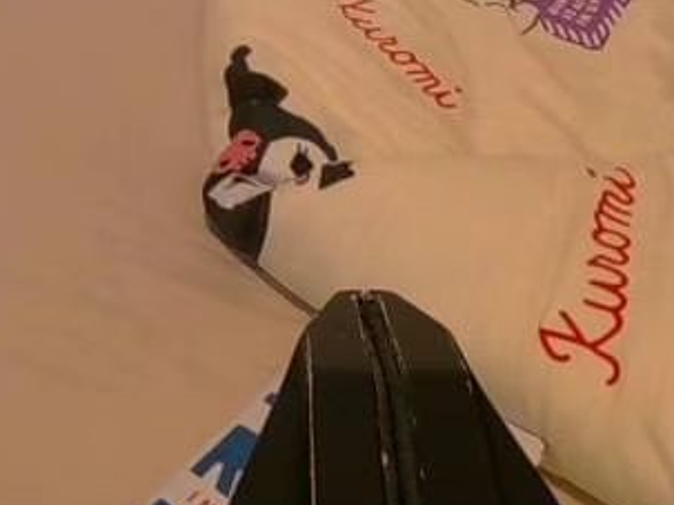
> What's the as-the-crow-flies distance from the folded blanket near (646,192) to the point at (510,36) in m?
0.231
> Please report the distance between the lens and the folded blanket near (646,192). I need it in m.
0.539
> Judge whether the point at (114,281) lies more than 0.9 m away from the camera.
No.
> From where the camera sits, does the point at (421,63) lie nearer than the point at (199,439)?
No.
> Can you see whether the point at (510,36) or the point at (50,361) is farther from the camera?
point at (510,36)
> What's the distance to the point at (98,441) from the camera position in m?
0.472
